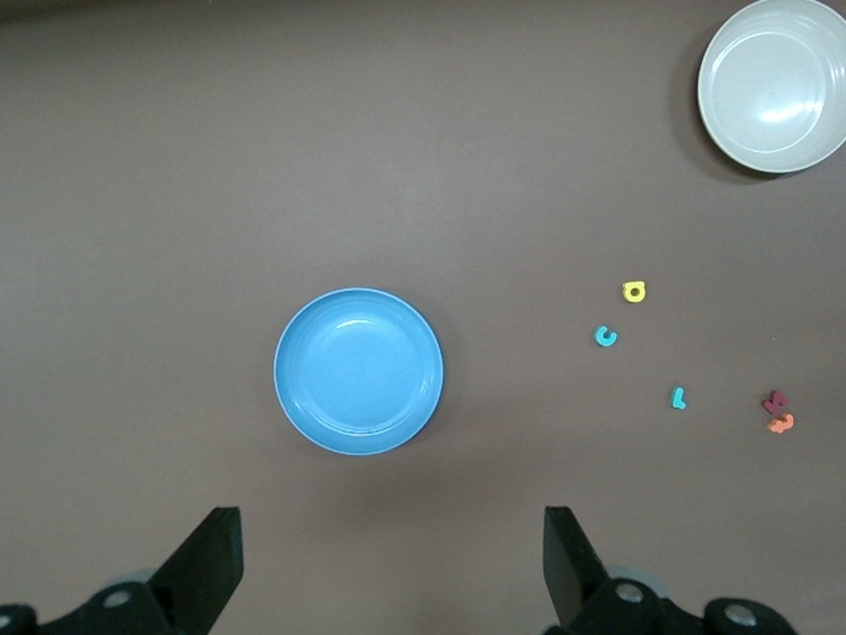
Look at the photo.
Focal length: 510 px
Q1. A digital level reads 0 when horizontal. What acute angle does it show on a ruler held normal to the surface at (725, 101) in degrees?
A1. 87

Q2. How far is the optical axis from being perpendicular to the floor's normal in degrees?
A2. 86

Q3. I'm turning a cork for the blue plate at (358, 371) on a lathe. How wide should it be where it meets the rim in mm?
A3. 185

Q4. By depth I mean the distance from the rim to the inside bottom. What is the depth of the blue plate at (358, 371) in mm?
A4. 17

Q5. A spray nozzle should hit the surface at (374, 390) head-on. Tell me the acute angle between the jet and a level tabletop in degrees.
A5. 86

